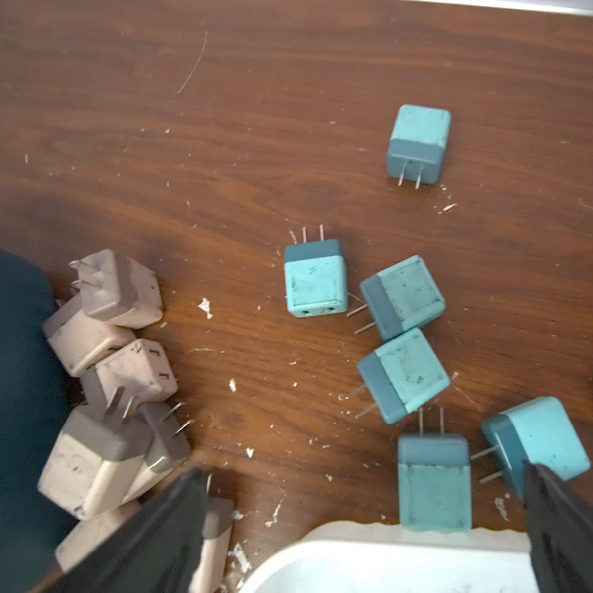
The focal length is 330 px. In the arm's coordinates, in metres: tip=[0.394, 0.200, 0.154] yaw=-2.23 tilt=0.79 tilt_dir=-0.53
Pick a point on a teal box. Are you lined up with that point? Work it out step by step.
Teal box: at (314, 268)
Spot straight below the gripper: (378, 449)
Offset right in the image ≈ -0.040 m
Offset up in the image ≈ 0.108 m
Image right, in the arm's axes = (cos(yaw), sin(yaw)) = (cos(-2.23), sin(-2.23)) = (-0.612, -0.790)
Image up, in the arm's axes = (-sin(yaw), cos(yaw)) = (0.790, -0.612)
Move = offset right × image right + offset up × image up = -0.040 × (-0.612, -0.790) + 0.108 × (0.790, -0.612) = (0.110, -0.034) m
Goal = tip + move = (0.394, 0.200) + (0.110, -0.034) = (0.504, 0.166) m
Distance to move = √(0.110² + (-0.034)²) = 0.115 m
Lined up (within 0.02 m)? 0.115 ≥ 0.02, so no
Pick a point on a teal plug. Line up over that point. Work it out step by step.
Teal plug: at (423, 124)
Spot straight below the gripper: (378, 449)
Offset right in the image ≈ 0.038 m
Offset up in the image ≈ 0.204 m
Image right, in the arm's axes = (cos(yaw), sin(yaw)) = (cos(-2.23), sin(-2.23)) = (-0.612, -0.790)
Image up, in the arm's axes = (-sin(yaw), cos(yaw)) = (0.790, -0.612)
Move = offset right × image right + offset up × image up = 0.038 × (-0.612, -0.790) + 0.204 × (0.790, -0.612) = (0.138, -0.155) m
Goal = tip + move = (0.394, 0.200) + (0.138, -0.155) = (0.532, 0.045) m
Distance to move = √(0.138² + (-0.155)²) = 0.208 m
Lined up to begin with (within 0.02 m)? 0.208 ≥ 0.02, so no
